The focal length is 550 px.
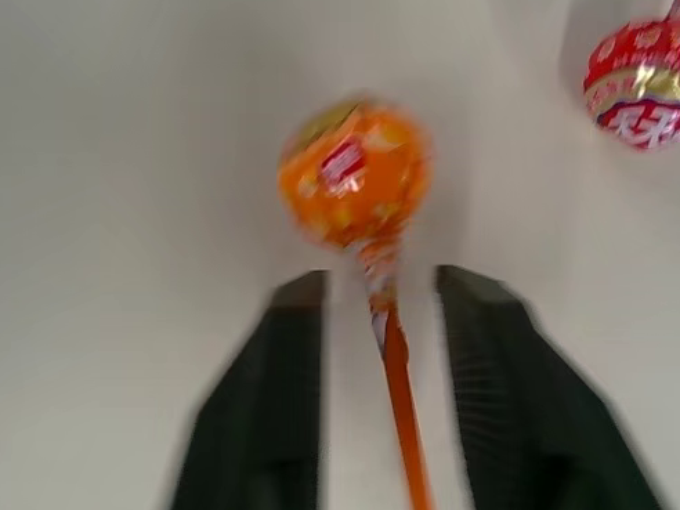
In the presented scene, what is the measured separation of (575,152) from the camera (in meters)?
0.120

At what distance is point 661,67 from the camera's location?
103mm

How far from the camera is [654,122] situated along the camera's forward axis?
4.21 inches

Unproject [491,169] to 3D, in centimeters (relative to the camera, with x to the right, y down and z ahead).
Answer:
(3.3, -1.9, 11.9)

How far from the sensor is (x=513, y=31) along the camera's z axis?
12.3 centimetres

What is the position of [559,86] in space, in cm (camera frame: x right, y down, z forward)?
(5.0, -3.9, 12.2)

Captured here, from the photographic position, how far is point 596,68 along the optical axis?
11.0 centimetres

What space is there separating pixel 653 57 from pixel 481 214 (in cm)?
4.5

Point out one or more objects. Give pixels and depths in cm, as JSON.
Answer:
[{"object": "red lollipop", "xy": [659, 79], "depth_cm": 10.4}, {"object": "orange lollipop", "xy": [354, 173], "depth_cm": 9.2}]

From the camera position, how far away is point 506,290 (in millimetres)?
83

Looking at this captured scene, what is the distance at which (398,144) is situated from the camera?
0.093 metres

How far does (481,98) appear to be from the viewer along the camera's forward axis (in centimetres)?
12.2

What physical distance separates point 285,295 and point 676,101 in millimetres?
86

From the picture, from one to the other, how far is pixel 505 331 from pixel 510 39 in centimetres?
8.0
